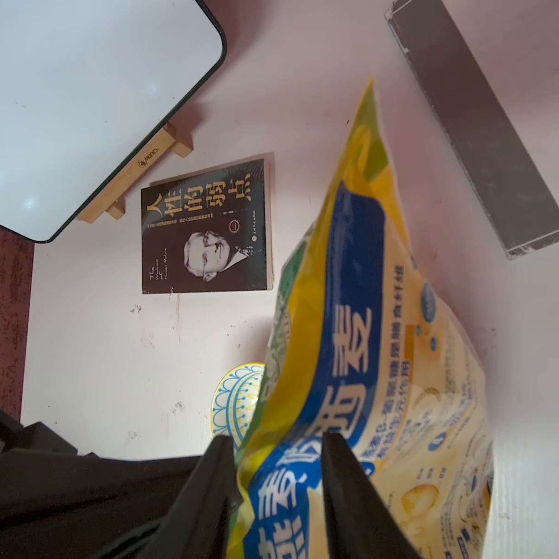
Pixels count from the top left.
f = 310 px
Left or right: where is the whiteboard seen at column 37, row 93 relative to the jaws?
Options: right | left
left
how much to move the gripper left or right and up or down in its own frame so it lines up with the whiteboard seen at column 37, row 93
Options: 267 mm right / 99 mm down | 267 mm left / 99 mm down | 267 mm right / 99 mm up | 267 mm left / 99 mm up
267 mm left / 99 mm up
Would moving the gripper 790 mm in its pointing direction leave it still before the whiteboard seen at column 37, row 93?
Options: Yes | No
No
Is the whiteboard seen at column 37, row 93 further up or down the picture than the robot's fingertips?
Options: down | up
up
